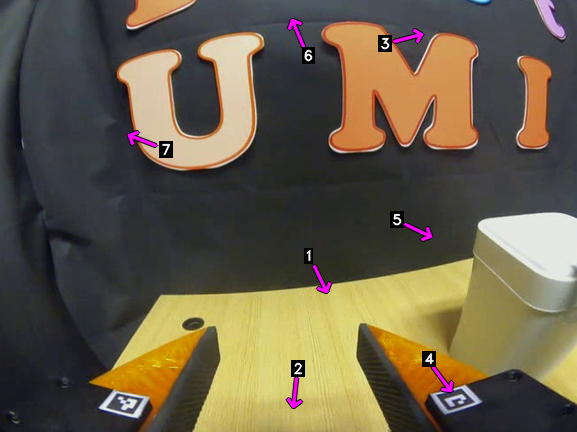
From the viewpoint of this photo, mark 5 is 67.1 centimetres away.
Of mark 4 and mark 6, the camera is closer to mark 4.
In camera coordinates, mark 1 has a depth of 70.1 centimetres.
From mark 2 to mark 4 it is 42.7 centimetres.
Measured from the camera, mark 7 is 49.5 centimetres away.
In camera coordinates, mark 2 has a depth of 36.9 centimetres.
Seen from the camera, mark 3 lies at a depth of 42.1 centimetres.
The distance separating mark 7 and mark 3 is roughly 67.0 centimetres.
